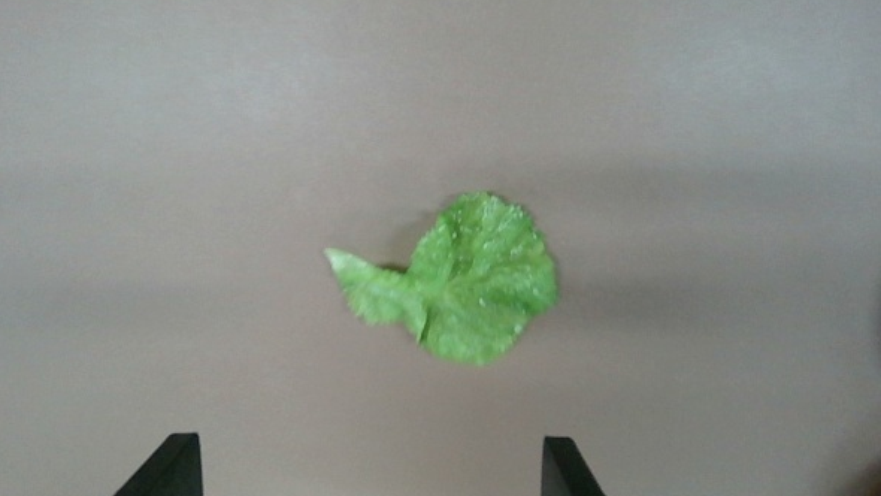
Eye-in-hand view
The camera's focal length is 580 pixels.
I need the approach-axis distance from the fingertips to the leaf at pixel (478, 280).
26.6 centimeters

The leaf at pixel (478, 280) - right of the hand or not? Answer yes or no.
yes

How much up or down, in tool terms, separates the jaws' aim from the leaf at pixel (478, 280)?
up by 1.7 centimeters

